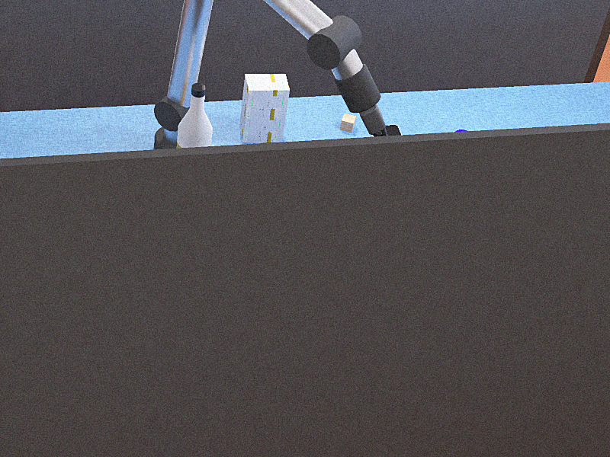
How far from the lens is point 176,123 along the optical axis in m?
2.911

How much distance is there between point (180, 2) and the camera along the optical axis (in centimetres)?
324.0

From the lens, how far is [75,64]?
3299mm

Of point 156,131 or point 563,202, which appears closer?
point 563,202

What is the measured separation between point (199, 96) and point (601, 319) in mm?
1021

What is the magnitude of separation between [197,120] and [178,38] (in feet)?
0.618

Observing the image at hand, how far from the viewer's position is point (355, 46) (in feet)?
8.374

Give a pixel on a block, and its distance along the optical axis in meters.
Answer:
(348, 123), 3.131 meters

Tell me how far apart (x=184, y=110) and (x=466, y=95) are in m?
0.817

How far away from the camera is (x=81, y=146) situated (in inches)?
117.68

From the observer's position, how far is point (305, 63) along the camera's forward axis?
3.475 m

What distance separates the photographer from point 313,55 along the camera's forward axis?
2.545m

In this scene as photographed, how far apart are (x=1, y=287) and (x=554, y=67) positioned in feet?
6.446

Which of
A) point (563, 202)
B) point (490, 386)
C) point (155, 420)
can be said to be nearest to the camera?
point (563, 202)

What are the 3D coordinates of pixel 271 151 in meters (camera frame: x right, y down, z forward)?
(-0.060, -0.136, 2.252)

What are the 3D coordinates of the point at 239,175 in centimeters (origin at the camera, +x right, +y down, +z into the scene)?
(-11.8, -9.5, 227.4)

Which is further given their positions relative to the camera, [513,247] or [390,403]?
[390,403]

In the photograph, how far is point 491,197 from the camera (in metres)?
2.471
